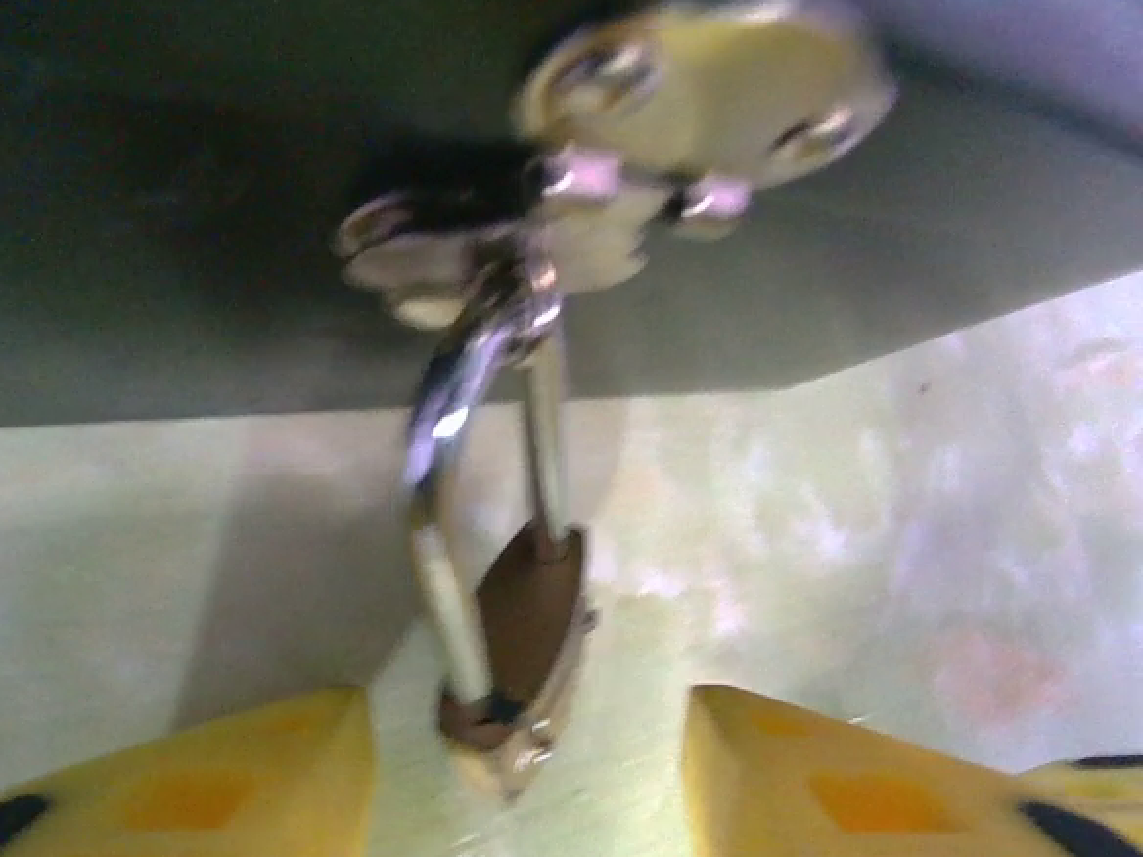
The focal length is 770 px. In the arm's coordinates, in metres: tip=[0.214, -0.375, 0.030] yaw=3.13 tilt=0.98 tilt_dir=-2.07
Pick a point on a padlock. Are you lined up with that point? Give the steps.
Padlock: pixel (527, 623)
Spot straight below the gripper: (525, 676)
Error right in the picture ≈ -0.005 m
Error up in the picture ≈ 0.006 m
Picture right, in the arm's axes = (cos(yaw), sin(yaw)) = (cos(3.13), sin(3.13)) = (-1.000, 0.012)
Picture up, in the arm's axes = (-sin(yaw), cos(yaw)) = (-0.012, -1.000)
Move = error right · picture right + error up · picture up = -0.005 · (-1.000, 0.012) + 0.006 · (-0.012, -1.000) = (0.005, -0.006) m
Goal = tip + move = (0.214, -0.375) + (0.005, -0.006) = (0.219, -0.381) m
Distance to move = √(0.005² + (-0.006)²) = 0.008 m
Lined up (within 0.02 m)? 0.008 < 0.02, so yes
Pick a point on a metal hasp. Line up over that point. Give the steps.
Metal hasp: pixel (674, 114)
Spot straight below the gripper: (525, 676)
Error right in the picture ≈ -0.027 m (measured parallel to the ground, though from here the point appears right of the landing spot)
Error up in the picture ≈ 0.033 m
Picture right, in the arm's axes = (cos(yaw), sin(yaw)) = (cos(3.13), sin(3.13)) = (-1.000, 0.012)
Picture up, in the arm's axes = (-sin(yaw), cos(yaw)) = (-0.012, -1.000)
Move = error right · picture right + error up · picture up = -0.027 · (-1.000, 0.012) + 0.033 · (-0.012, -1.000) = (0.027, -0.033) m
Goal = tip + move = (0.214, -0.375) + (0.027, -0.033) = (0.241, -0.408) m
Distance to move = √(0.027² + (-0.033)²) = 0.043 m
Lined up before moving (within 0.02 m)? 0.043 ≥ 0.02, so no
